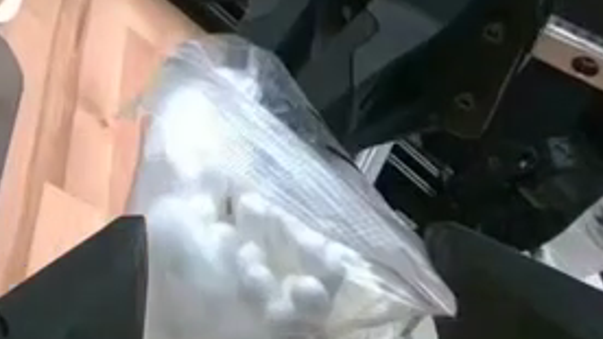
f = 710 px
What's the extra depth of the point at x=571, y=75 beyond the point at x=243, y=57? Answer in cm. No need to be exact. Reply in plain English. Around 5 cm, I think.
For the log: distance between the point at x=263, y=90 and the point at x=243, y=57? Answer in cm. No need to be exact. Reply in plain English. Estimated: 1 cm.
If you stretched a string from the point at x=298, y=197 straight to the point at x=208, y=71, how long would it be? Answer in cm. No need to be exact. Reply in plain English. It's about 3 cm.
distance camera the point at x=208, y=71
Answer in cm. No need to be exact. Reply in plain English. That's 13 cm.
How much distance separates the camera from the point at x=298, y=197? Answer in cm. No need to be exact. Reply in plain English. It's 11 cm away.
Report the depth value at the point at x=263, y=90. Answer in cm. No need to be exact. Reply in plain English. I'd estimate 13 cm.
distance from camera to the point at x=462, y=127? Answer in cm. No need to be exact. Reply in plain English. Looks like 18 cm.
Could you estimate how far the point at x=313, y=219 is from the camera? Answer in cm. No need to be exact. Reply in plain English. 11 cm.
